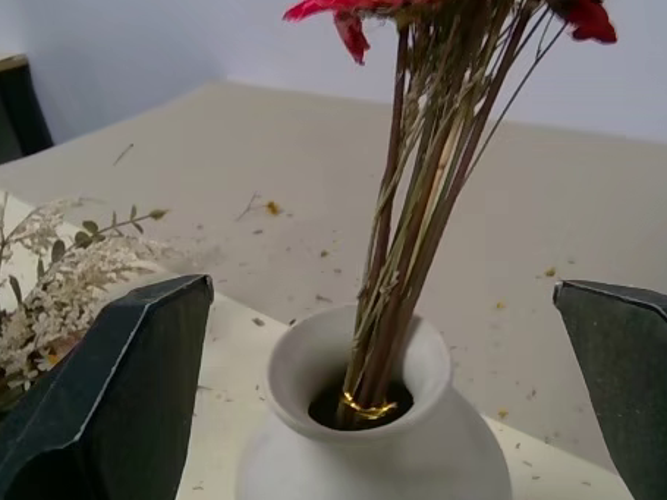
What distance is the spot at pixel column 505, row 376 from the camera at? Answer in cm. No need to be exact. about 32 cm
From the camera's viewpoint, is the spot at pixel column 160, row 222 closer in than the spot at pixel column 280, row 414? no
So how far away from us is the spot at pixel column 395, row 264 in this picture? Answer in cm. No need to be exact. about 15 cm
